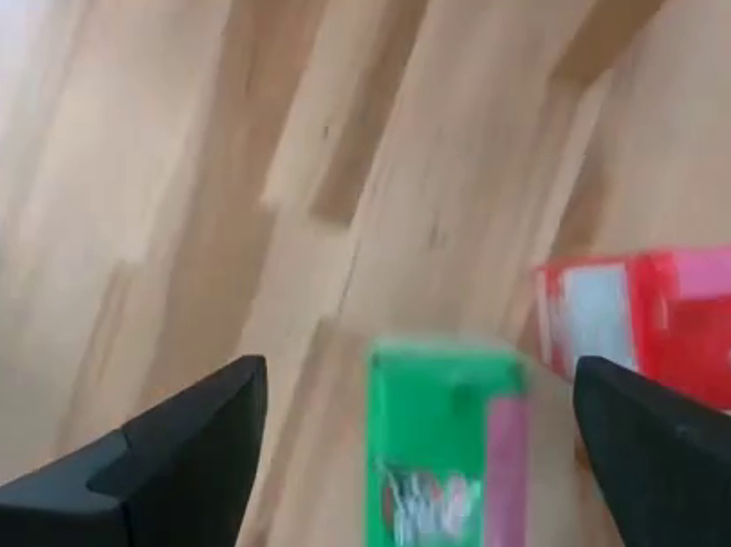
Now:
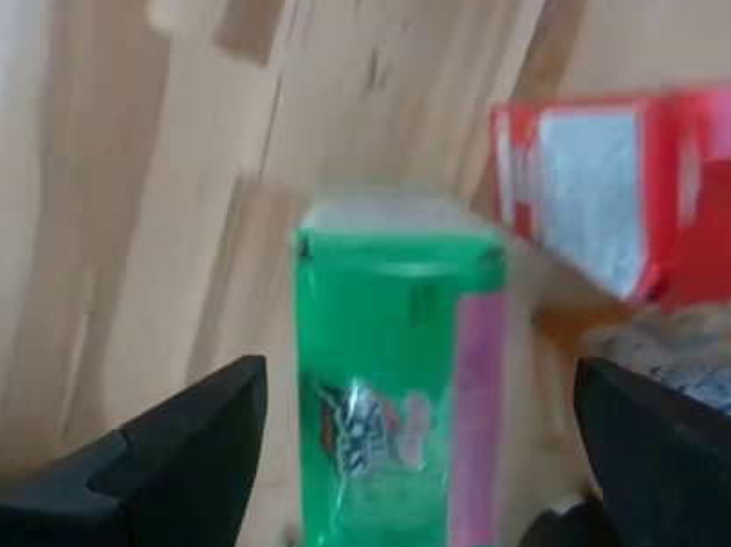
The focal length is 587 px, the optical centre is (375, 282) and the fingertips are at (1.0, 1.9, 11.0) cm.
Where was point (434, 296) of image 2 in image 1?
[469, 396]
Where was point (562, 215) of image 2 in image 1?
[581, 348]
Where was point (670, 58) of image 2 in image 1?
[687, 227]
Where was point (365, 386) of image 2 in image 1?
[417, 466]
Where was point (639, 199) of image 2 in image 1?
[629, 333]
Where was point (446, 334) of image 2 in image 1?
[480, 427]
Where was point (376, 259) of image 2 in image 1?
[426, 366]
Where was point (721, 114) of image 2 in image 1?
[683, 267]
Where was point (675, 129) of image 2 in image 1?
[651, 278]
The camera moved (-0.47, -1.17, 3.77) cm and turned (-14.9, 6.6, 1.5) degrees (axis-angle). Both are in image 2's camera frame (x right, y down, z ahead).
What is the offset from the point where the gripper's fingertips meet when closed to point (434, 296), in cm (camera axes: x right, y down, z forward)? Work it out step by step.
In image 1: (469, 396)
Lens distortion: small
Without the rotation = (469, 396) rotated by (14.9, -6.6, -1.5) degrees = (400, 240)
Parallax in y = 240 − 296 = -56 px
Pixels from centre = 240 − 282 = -42 px
Depth = (focal length × move down − pixels from centre × move ahead) ÷ parallax = (587 × (-1.17) − (-42) × 3.77) ÷ (-56) = (-686.79 − (-158.34)) ÷ (-56) = -528.45 ÷ (-56) = 9.4 cm
Right of the camera = (x − centre x) × depth ÷ focal length = (434 − 375) × 9.4 ÷ 587 = 0.9 cm
Down from the camera = (y − centre y) × depth ÷ focal length = (296 − 282) × 9.4 ÷ 587 = 0.2 cm
Offset = (right, down, depth) − fingertips = (0.9, 0.2, 9.4) − (1.0, 1.9, 11.0) = (-0.1, -1.7, -1.6) cm
Between the fingers? no
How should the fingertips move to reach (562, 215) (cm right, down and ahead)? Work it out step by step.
In image 1: (581, 348)
Lens distortion: small
Without the rotation = (581, 348) rotated by (14.9, -6.6, -1.5) degrees = (508, 190)
Parallax in x = 508 − 562 = -54 px
Pixels from centre = 508 − 375 = 133 px
Depth = (focal length × move right − pixels from centre × move ahead) ÷ parallax = (587 × (-0.47) − 133 × 3.77) ÷ (-54) = (-275.89 − 501.41) ÷ (-54) = -777.3 ÷ (-54) = 14.4 cm
Right of the camera = (x − centre x) × depth ÷ focal length = (562 − 375) × 14.4 ÷ 587 = 4.6 cm
Down from the camera = (y − centre y) × depth ÷ focal length = (215 − 282) × 14.4 ÷ 587 = -1.6 cm
Offset = (right, down, depth) − fingertips = (4.6, -1.6, 14.4) − (1.0, 1.9, 11.0) = (3.6, -3.5, 3.4) cm
Between the fingers? no
